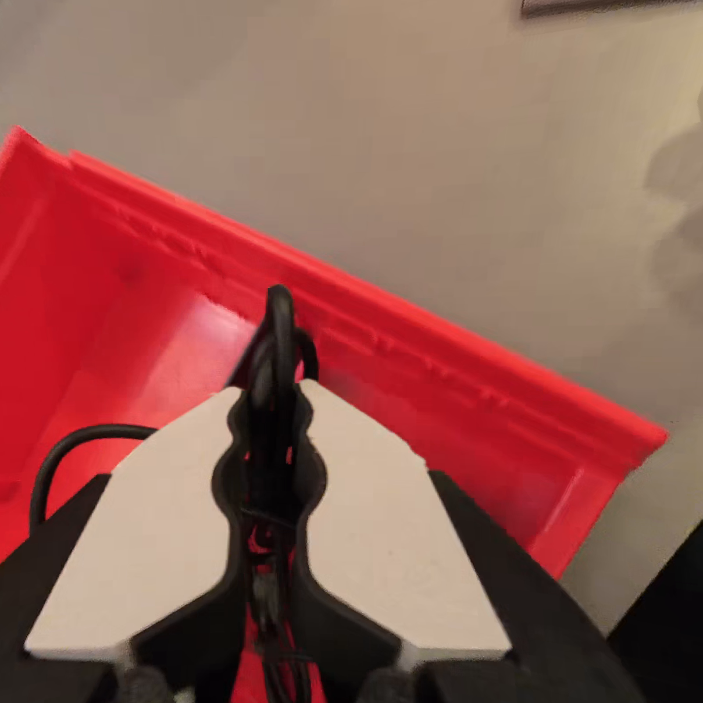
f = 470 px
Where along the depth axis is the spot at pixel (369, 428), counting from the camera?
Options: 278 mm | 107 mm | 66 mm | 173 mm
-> 107 mm
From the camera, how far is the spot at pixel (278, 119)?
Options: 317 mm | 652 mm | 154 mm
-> 317 mm
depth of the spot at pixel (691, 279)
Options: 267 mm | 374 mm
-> 267 mm
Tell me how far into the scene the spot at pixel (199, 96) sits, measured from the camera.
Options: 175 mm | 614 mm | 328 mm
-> 328 mm
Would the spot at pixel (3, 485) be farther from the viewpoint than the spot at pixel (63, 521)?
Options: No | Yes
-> Yes
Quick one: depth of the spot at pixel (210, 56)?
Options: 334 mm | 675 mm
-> 334 mm
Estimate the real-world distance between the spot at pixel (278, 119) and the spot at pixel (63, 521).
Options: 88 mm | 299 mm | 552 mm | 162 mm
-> 299 mm
